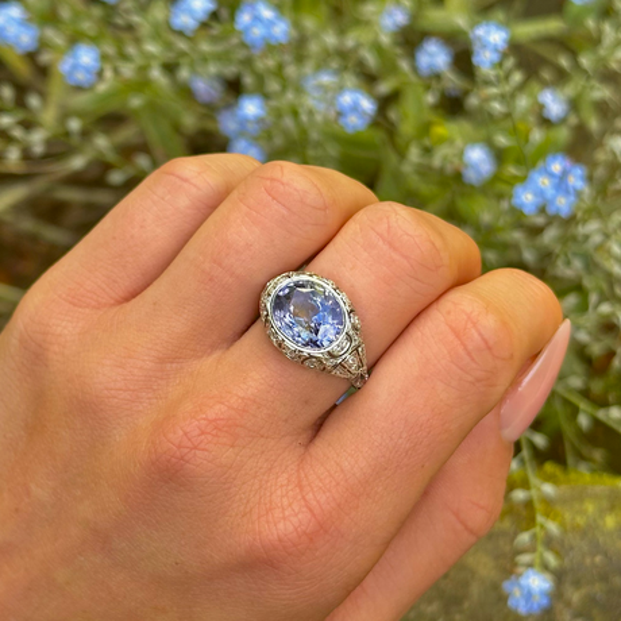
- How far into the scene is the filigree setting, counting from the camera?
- Roughly 14.7cm from the viewpoint.
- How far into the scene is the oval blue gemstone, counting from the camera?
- Roughly 14.8cm from the viewpoint.
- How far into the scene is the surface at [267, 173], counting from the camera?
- Roughly 16.0cm from the viewpoint.
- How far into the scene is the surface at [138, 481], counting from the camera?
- Roughly 15.5cm from the viewpoint.
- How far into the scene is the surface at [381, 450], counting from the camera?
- Roughly 14.9cm from the viewpoint.
